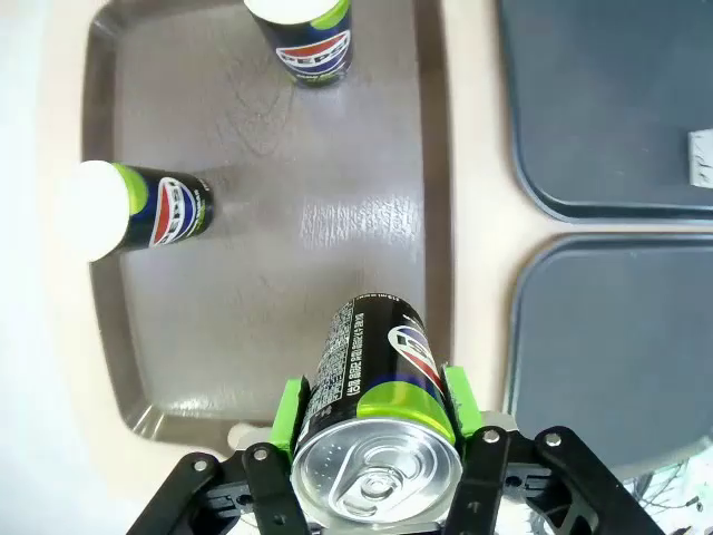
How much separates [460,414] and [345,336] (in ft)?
0.179

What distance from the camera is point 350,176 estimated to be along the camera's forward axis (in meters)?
0.283

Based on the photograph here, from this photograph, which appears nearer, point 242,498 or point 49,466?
point 242,498

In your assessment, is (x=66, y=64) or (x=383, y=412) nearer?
(x=383, y=412)

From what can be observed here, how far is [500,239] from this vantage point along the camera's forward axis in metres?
0.298

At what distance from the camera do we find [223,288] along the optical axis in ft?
0.989

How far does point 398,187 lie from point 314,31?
13.8 centimetres

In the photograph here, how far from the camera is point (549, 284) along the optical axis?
0.997 feet

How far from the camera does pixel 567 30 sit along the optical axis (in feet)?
0.833

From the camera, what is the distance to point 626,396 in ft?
1.090

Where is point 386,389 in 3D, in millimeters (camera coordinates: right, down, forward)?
(6, 28, 110)

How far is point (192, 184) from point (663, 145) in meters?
0.391

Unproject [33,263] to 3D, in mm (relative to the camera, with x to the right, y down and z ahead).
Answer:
(-322, -24, 298)

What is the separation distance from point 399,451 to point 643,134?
34.0 cm

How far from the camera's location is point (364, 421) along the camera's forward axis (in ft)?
0.324

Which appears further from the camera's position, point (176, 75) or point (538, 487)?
point (176, 75)

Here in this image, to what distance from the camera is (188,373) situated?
319 millimetres
